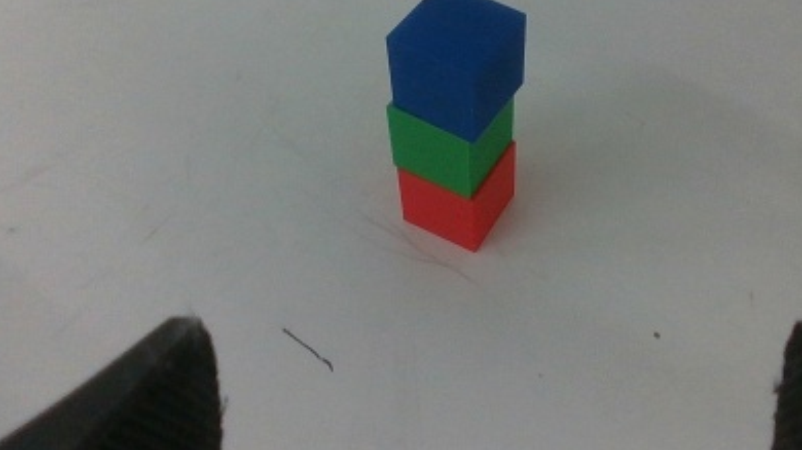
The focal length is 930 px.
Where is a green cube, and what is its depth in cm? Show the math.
Position in the image: (447, 161)
Edges: (392, 152), (503, 148)
Apparent size = √((503 − 392)² + (152 − 148)²) = 111 px
Physical size ≈ 6.1 cm
Depth = focal length × physical size / apparent size = 930 × 6.1 / 111 = 51.1 cm
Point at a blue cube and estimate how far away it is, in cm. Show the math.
Position in the image: (457, 40)
Edges: (393, 29), (518, 88)
Apparent size = √((518 − 393)² + (88 − 29)²) = 138 px
Physical size ≈ 7.3 cm
Depth = focal length × physical size / apparent size = 930 × 7.3 / 138 = 49.2 cm
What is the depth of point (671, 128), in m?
0.610
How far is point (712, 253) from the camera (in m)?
0.544
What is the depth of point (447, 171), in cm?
49.7
